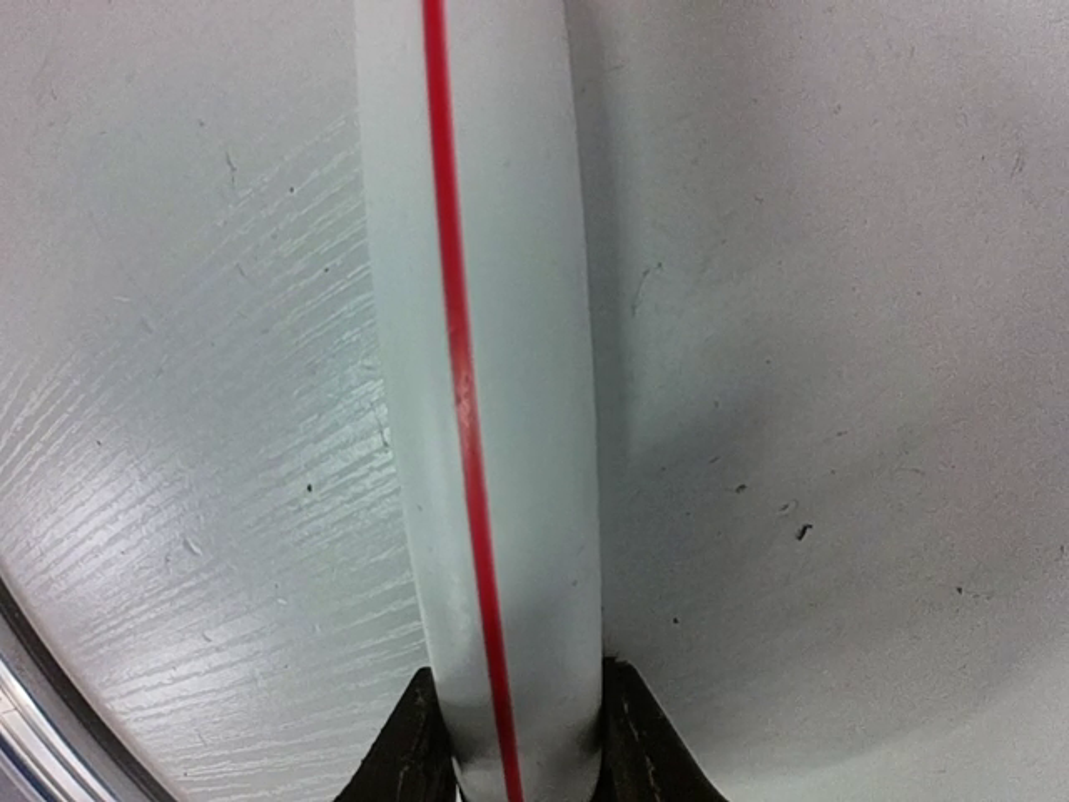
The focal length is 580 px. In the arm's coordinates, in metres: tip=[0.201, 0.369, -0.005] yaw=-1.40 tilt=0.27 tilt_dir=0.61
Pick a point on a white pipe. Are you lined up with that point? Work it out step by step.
White pipe: pixel (480, 258)
Where the gripper would land: (535, 689)
Gap right in the image ≈ -0.005 m
Gap up in the image ≈ 0.072 m
Image right, in the arm's axes = (cos(yaw), sin(yaw)) = (cos(-1.40), sin(-1.40)) = (0.170, -0.985)
Image up, in the arm's axes = (-sin(yaw), cos(yaw)) = (0.985, 0.170)
Move = gap right × image right + gap up × image up = -0.005 × (0.170, -0.985) + 0.072 × (0.985, 0.170) = (0.070, 0.017) m
New position = tip + move = (0.201, 0.369) + (0.070, 0.017) = (0.271, 0.386) m
Distance to move = √(0.070² + 0.017²) = 0.072 m
Lined up (within 0.02 m)? 0.072 ≥ 0.02, so no
